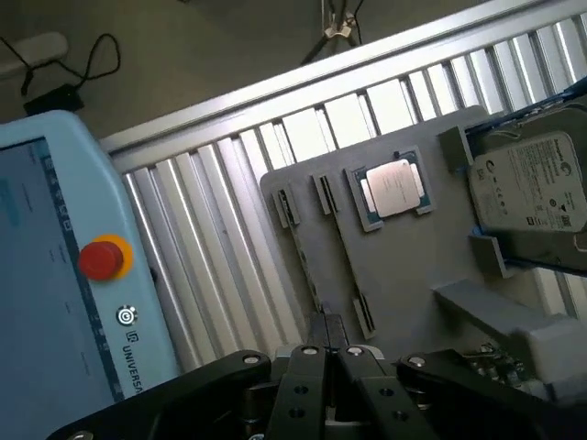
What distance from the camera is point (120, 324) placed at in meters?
0.290

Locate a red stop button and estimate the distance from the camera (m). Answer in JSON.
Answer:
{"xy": [103, 259], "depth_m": 0.267}

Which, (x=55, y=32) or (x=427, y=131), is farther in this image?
(x=55, y=32)

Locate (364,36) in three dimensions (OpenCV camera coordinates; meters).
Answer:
(0.223, -0.586, 1.115)

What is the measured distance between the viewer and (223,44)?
114.8cm

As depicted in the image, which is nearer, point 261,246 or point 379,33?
point 261,246

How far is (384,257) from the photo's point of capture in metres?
0.320

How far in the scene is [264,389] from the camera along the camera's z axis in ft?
0.328

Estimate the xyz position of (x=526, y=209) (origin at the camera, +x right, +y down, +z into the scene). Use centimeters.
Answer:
(16.1, -1.0, 24.6)

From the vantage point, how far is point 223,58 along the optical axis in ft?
3.770

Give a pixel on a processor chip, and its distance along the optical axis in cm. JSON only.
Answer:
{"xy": [394, 190], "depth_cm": 30.3}

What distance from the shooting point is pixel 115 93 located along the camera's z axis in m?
1.167

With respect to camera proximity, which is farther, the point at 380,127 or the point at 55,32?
the point at 55,32

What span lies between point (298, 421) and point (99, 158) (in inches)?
10.96

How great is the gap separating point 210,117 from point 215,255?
0.412ft

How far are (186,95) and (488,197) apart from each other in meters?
1.079

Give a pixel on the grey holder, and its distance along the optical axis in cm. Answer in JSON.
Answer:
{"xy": [404, 275], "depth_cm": 32.0}

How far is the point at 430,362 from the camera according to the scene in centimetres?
10.3

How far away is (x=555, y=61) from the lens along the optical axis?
32.0 cm

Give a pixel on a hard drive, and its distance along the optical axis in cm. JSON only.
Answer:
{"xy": [532, 188], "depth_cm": 23.3}

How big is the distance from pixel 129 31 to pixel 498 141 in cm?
125.9
